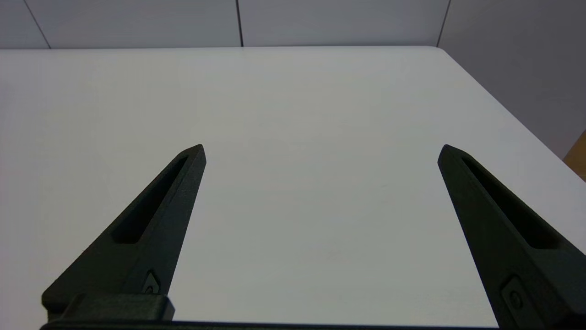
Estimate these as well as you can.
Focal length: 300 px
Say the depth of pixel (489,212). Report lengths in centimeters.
roughly 9.3 cm
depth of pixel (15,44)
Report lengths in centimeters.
roughly 63.0 cm
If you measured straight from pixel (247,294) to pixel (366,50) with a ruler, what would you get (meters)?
roughly 0.531 m
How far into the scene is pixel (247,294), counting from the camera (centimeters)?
roughly 24.6 cm
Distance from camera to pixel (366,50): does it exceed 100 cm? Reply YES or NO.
NO
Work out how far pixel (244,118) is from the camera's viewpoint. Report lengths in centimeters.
roughly 43.0 cm
